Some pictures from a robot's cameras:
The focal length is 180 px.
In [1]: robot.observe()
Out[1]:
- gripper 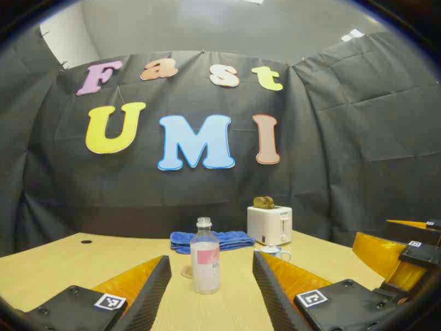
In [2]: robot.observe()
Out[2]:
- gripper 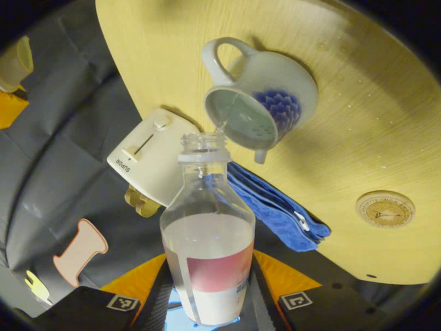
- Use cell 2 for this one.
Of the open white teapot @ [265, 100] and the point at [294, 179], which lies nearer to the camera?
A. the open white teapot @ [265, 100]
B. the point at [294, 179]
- A.
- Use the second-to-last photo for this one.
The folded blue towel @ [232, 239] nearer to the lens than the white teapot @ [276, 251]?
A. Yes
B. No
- B.
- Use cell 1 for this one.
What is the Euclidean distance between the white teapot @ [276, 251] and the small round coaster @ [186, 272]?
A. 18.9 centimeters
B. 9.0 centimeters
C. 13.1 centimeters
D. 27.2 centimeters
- D.
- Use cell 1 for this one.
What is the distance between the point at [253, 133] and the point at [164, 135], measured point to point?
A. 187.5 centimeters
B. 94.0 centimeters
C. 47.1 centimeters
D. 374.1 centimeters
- C.
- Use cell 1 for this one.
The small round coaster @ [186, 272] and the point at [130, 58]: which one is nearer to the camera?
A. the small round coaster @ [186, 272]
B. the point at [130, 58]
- A.
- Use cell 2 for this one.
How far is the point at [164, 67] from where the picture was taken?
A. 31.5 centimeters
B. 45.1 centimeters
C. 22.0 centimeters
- C.
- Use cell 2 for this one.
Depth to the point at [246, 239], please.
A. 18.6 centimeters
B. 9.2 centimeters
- B.
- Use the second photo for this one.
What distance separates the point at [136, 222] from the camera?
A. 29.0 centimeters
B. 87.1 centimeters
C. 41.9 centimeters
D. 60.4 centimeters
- C.
